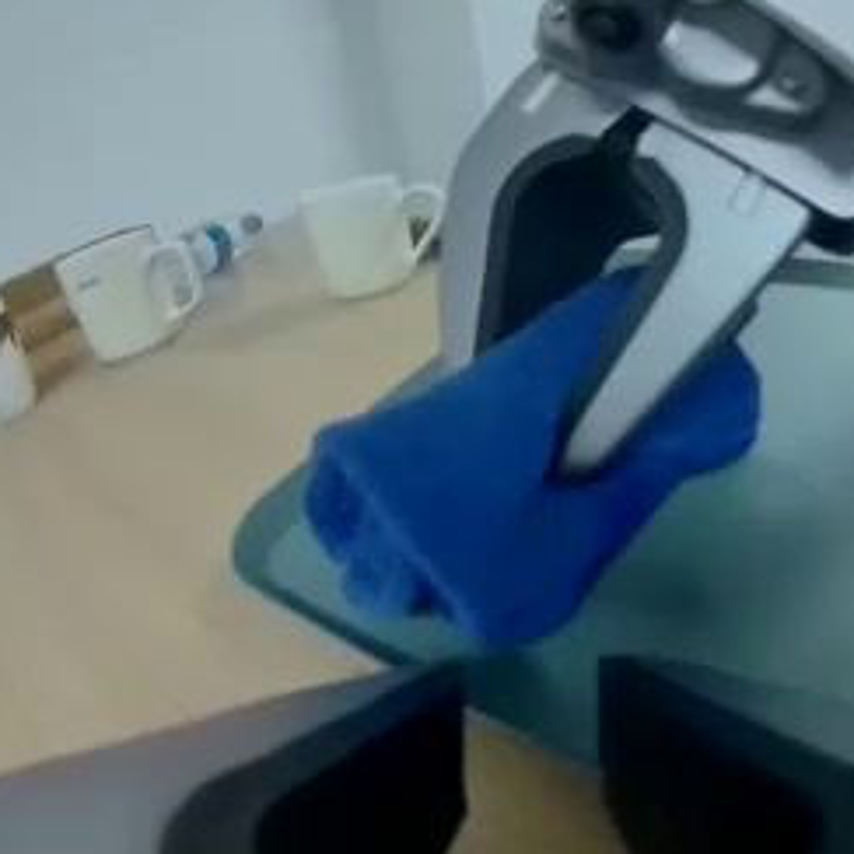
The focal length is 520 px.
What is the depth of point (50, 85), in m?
0.547
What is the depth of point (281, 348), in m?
0.357
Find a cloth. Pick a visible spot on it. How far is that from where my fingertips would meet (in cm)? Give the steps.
Where the fingertips would meet: pixel (535, 652), depth ~ 11.0 cm
Cloth: pixel (442, 509), depth ~ 11.6 cm
Ahead = object depth - fingertip depth = 11.6 - 11.0 = 0.6 cm
Right of the fingertips ~ -2.1 cm
Down from the fingertips ~ -3.1 cm
Distance = sqrt(ahead**2 + right**2 + down**2) = sqrt(0.6**2 + (-2.1)**2 + (-3.1)**2) = 3.8 cm
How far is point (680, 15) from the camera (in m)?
0.104
